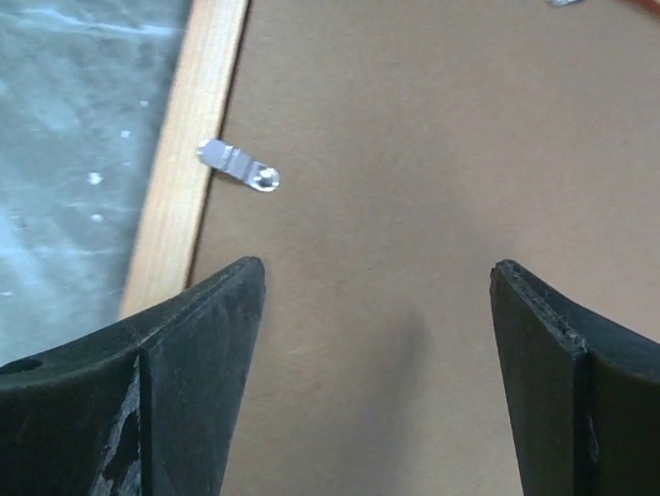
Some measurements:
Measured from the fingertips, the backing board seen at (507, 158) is 76 millimeters away.
